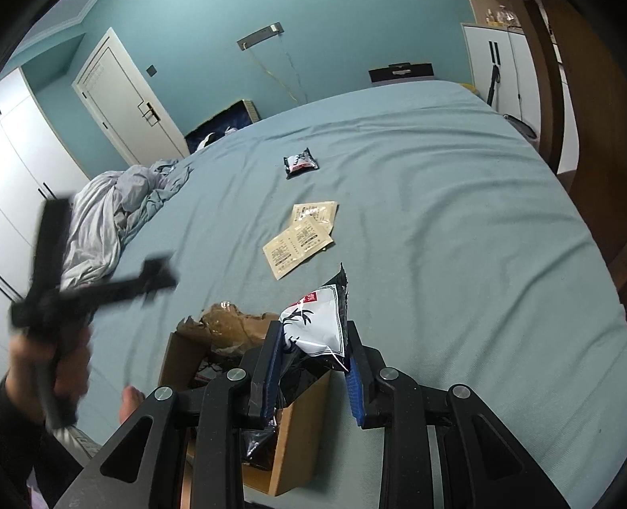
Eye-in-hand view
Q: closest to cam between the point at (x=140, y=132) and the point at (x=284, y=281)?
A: the point at (x=284, y=281)
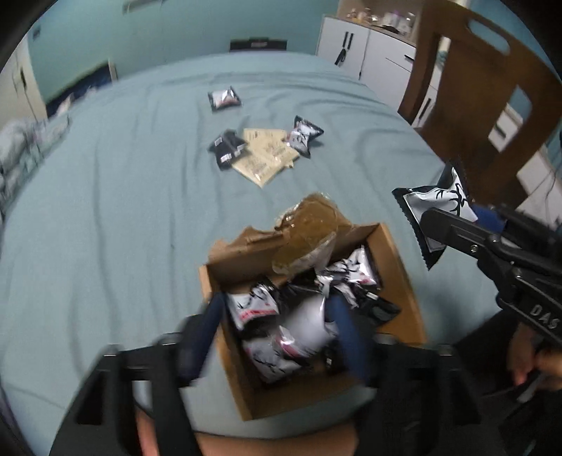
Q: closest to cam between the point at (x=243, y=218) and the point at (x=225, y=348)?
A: the point at (x=225, y=348)
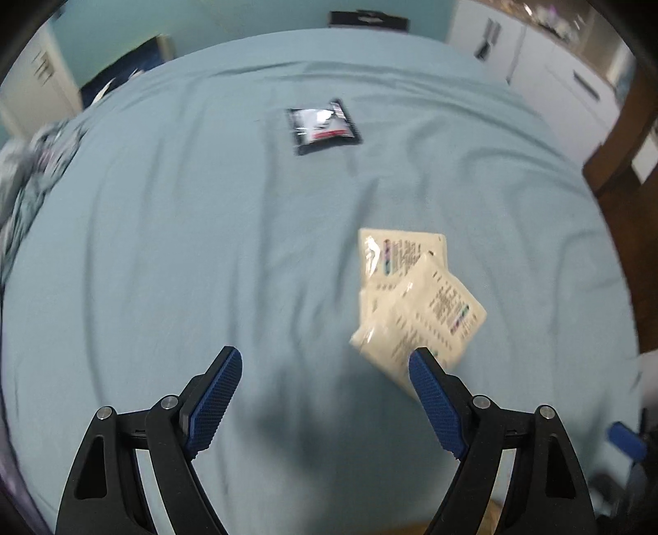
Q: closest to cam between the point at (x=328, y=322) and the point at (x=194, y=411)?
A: the point at (x=194, y=411)
